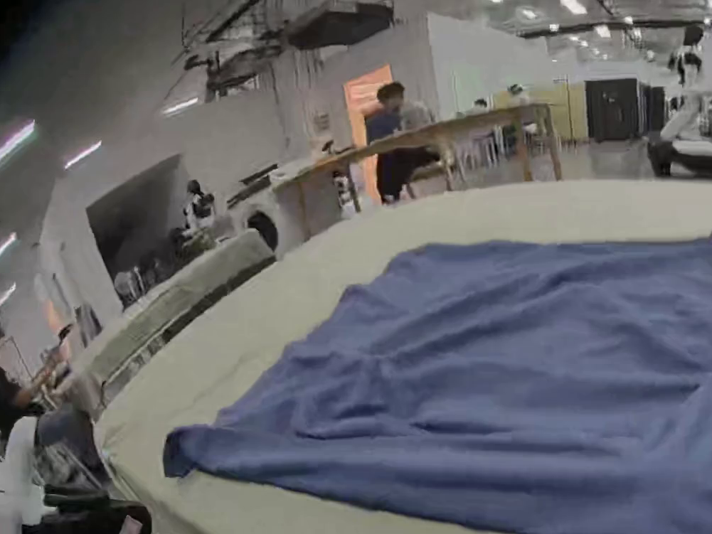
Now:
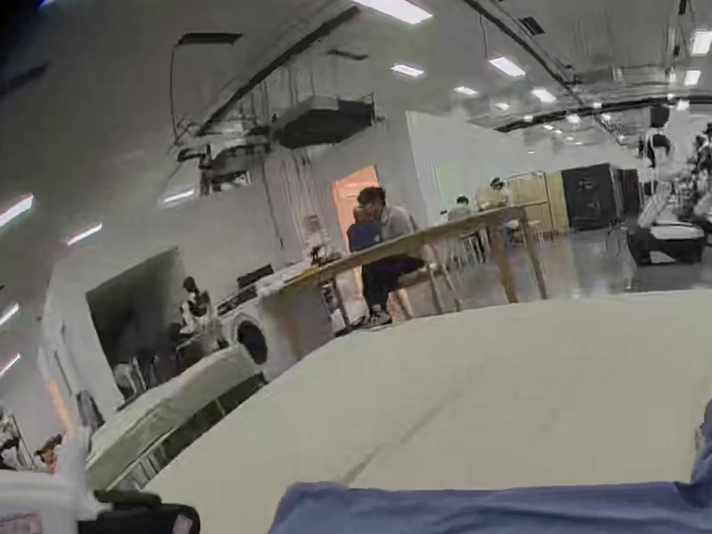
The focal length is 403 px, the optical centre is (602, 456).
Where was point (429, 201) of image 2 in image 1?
[446, 103]
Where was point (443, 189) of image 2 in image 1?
[460, 92]
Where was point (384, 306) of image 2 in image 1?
[397, 197]
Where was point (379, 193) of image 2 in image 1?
[397, 88]
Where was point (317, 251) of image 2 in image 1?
[329, 145]
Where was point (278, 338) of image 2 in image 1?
[289, 224]
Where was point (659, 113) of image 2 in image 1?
[693, 33]
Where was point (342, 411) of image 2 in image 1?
[377, 251]
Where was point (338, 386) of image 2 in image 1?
[369, 239]
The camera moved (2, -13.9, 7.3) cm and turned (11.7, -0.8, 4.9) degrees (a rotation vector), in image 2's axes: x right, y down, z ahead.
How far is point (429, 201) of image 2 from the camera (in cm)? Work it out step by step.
Match in image 1: (446, 103)
Lens distortion: too large to triangulate
Estimated depth ~ 559.2 cm
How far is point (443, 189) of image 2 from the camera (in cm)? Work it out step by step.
Match in image 1: (460, 92)
Lens distortion: too large to triangulate
Estimated depth ~ 582.2 cm
